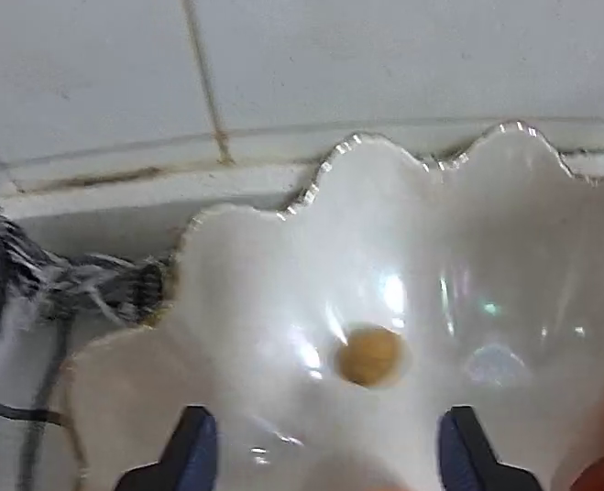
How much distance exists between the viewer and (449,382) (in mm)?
207

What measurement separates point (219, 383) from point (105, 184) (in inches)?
4.44

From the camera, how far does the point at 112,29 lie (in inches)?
7.27

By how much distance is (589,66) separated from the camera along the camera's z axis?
0.646 feet

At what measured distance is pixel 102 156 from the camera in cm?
23.5

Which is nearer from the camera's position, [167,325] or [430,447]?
[167,325]

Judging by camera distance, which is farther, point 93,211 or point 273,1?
point 93,211

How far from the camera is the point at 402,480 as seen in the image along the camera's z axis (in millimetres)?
189

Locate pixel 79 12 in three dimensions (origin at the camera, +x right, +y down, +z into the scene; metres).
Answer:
(-0.079, -0.083, 0.177)

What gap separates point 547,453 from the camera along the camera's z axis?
188 millimetres

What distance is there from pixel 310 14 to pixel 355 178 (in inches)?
2.41

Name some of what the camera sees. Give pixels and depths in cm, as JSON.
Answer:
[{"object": "red fruit", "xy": [600, 481], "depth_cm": 16.6}, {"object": "small tan fruit", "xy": [371, 357], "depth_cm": 20.7}, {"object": "white scalloped bowl", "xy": [408, 241], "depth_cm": 20.9}]

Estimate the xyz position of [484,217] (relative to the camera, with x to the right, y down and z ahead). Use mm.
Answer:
(71, -11, 211)

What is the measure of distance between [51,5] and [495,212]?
183 mm

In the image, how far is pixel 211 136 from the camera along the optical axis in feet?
0.752

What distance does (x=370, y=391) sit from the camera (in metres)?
0.204

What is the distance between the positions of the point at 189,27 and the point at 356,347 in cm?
13.1
